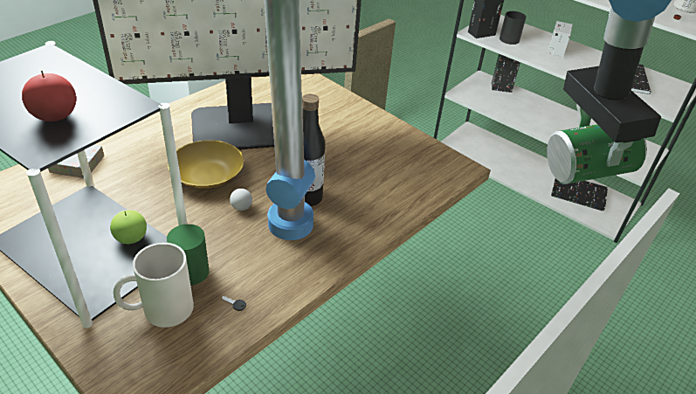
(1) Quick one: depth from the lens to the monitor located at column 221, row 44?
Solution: Looks like 4.0 feet.
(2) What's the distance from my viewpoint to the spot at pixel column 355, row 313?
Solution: It's 6.7 feet away.
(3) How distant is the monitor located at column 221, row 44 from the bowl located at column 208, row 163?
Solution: Just about 0.8 feet.
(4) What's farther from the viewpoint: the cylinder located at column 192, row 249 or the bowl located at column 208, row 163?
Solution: The bowl is farther.
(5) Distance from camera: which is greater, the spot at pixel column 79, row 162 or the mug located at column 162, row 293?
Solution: The spot at pixel column 79, row 162 sits farther back.
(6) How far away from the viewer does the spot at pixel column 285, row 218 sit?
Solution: 3.6 feet, roughly.
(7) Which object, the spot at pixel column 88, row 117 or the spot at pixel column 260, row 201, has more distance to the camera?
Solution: I'd go with the spot at pixel column 260, row 201.
